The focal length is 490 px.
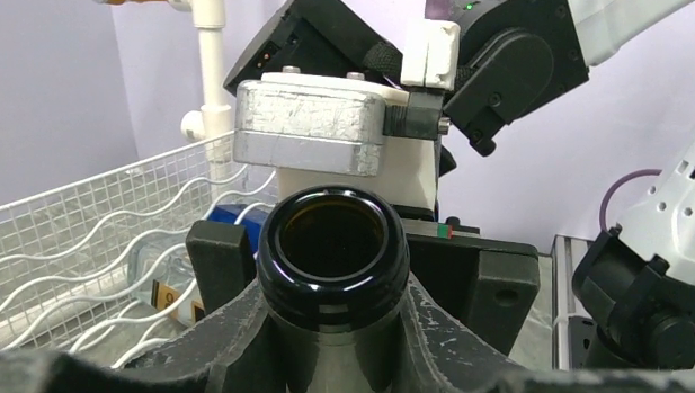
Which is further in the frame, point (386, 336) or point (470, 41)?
point (470, 41)

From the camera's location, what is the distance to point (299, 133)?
0.441 ft

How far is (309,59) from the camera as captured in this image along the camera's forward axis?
0.737 feet

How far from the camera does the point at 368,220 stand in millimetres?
102

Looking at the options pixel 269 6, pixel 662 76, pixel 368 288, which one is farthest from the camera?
pixel 269 6

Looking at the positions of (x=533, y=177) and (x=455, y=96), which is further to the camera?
(x=533, y=177)

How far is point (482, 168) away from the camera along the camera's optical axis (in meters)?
0.669

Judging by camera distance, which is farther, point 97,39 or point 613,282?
point 97,39

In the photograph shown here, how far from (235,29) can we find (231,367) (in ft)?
2.343

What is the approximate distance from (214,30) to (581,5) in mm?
401

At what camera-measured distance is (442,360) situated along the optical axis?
2.91 inches

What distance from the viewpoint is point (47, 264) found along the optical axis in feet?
1.888

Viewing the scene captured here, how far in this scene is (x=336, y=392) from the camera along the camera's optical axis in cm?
10.7

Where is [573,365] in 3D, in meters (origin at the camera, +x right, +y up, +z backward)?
(0.212, -0.158, -0.439)

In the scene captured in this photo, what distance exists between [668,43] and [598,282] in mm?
344

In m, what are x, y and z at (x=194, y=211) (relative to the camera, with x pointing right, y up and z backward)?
(-0.183, -0.018, -0.590)

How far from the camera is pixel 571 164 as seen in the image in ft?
2.062

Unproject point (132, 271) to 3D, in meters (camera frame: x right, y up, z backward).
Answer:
(-0.210, -0.074, -0.479)

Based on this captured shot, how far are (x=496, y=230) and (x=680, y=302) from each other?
0.375 meters

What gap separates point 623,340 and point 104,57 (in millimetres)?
801

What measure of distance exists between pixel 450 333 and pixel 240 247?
105 mm

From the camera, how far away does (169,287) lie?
1.484 ft

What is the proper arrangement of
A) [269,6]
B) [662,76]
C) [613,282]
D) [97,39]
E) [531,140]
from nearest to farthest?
1. [613,282]
2. [662,76]
3. [531,140]
4. [269,6]
5. [97,39]
